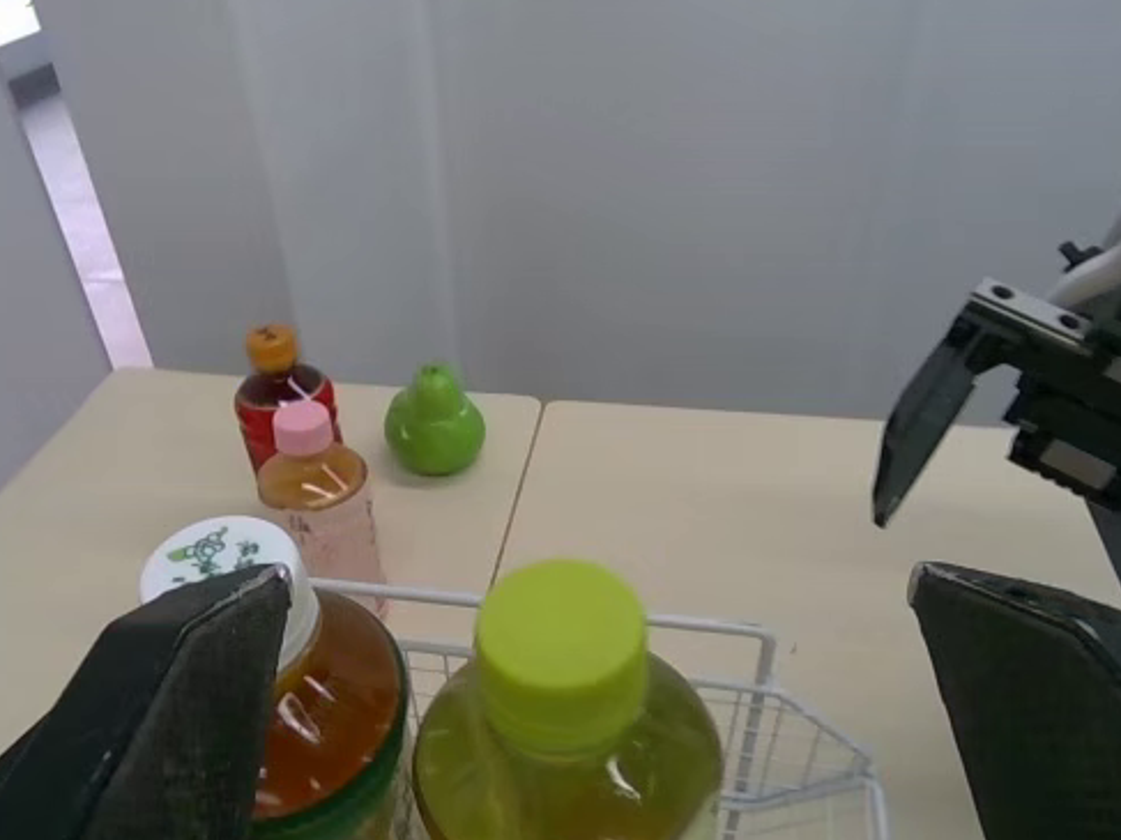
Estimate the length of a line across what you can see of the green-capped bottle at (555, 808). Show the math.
Actual size ≈ 5.5 cm
Edges: (422, 808), (714, 808)
Size in the image = 714 - 422 = 292 px
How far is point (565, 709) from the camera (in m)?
0.14
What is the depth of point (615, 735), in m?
0.15
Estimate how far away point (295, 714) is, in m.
0.18
